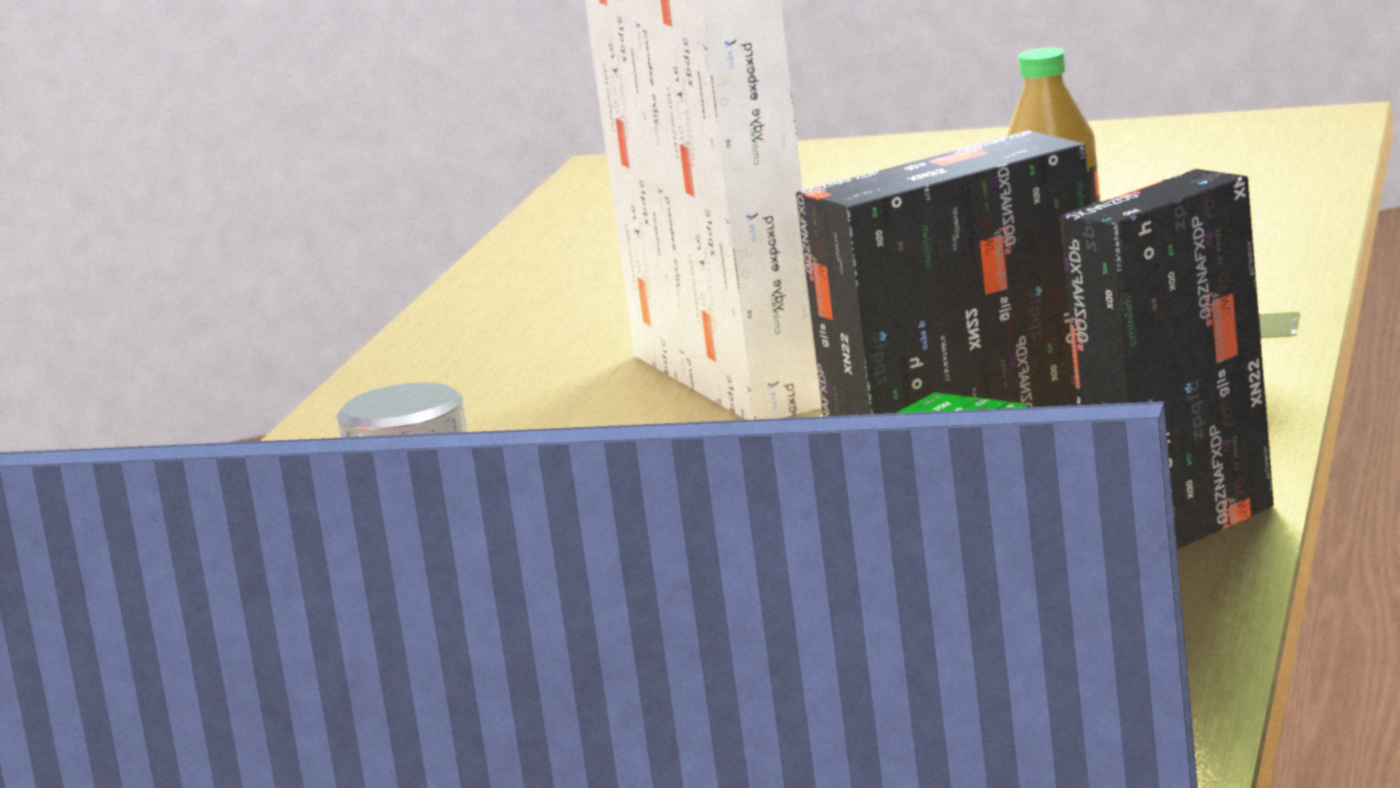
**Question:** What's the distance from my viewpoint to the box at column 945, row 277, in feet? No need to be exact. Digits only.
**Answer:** 6

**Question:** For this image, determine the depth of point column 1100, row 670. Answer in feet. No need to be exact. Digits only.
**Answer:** 4

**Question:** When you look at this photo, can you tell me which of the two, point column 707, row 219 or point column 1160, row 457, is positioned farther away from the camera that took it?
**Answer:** point column 707, row 219

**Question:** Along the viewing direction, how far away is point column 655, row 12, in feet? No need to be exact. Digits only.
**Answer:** 7

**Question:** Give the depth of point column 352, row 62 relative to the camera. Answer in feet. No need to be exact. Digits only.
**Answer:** 16

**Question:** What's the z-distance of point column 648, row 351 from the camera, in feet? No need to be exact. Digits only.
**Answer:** 8

